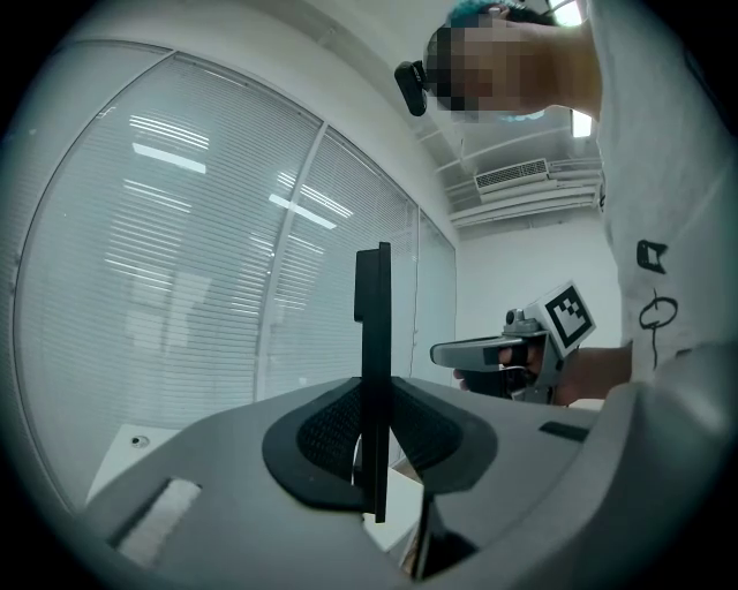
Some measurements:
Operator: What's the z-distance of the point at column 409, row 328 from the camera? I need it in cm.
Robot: 125.2
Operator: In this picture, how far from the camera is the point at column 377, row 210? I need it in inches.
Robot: 43.4
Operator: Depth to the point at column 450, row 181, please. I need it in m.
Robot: 2.146
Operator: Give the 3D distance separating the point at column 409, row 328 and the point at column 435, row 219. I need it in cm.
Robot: 122.9
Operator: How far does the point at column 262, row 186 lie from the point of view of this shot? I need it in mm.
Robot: 589
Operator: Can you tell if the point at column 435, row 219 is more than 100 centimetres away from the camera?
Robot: Yes
